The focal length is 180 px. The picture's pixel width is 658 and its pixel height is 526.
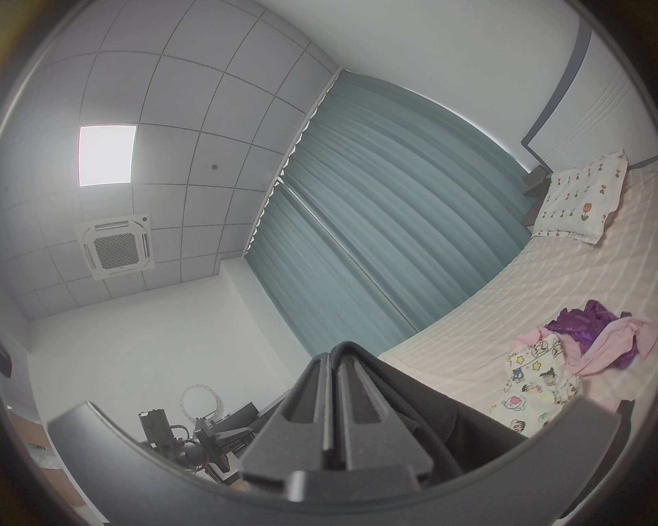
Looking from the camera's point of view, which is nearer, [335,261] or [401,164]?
[401,164]

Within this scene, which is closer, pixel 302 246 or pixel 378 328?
pixel 378 328

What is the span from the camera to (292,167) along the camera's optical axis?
218.4 centimetres

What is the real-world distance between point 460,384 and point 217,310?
3.16 metres

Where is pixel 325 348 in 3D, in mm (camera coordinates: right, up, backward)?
(-41, -1180, -2313)

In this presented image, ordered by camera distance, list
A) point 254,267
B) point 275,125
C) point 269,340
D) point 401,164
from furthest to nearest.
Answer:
point 254,267
point 269,340
point 275,125
point 401,164

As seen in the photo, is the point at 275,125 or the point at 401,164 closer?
the point at 401,164

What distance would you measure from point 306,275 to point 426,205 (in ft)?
5.38

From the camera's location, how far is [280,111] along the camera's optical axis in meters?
1.61

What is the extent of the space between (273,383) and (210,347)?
106.9 cm

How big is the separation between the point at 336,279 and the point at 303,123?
2.02 metres

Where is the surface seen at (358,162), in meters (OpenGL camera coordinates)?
(0.311, 1.032, -1.663)

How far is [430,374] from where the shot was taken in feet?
2.23

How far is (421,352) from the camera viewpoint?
0.96 metres

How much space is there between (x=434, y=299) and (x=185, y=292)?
3.50m

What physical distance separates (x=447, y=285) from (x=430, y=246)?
15.22 inches

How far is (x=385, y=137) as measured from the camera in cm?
145.5

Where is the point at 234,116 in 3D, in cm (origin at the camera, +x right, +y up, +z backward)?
(-95.1, 147.9, -134.0)

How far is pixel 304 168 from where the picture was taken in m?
2.07

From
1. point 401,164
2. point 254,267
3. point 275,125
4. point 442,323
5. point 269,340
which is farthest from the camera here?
point 254,267

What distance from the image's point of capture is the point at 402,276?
161.8 cm

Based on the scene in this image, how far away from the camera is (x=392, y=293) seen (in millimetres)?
1701

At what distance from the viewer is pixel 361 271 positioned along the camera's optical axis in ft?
6.11
